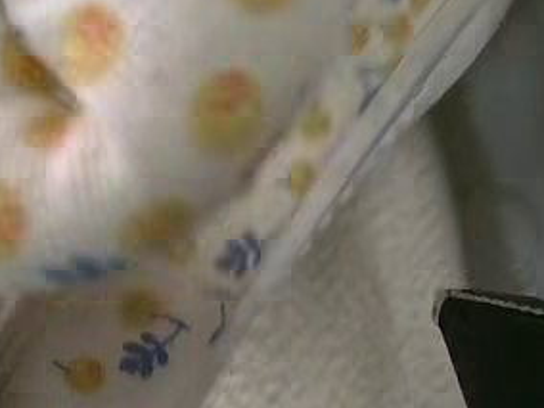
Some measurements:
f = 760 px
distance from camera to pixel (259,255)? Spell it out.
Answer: eleven centimetres
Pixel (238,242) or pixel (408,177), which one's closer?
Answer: pixel (238,242)
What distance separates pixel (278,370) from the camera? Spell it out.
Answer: seventeen centimetres
